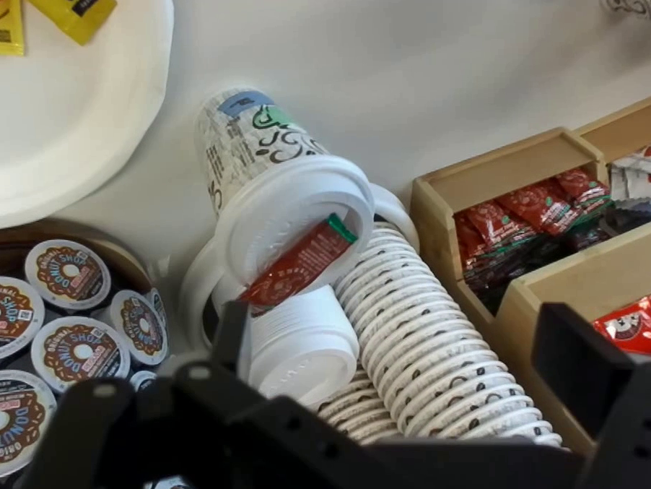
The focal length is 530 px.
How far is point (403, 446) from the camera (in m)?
0.093
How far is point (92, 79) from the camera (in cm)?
29.3
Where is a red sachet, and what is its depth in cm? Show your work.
Location: (538, 204)
Endpoints: (519, 189), (570, 226)
Apparent span = sqrt((570 - 519)**2 + (226 - 189)**2) = 63 px
Actual span ~ 5.5 cm
Distance = focal length * actual span / apparent span = 530 * 5.5 / 63 = 46.3 cm
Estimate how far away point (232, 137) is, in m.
0.295
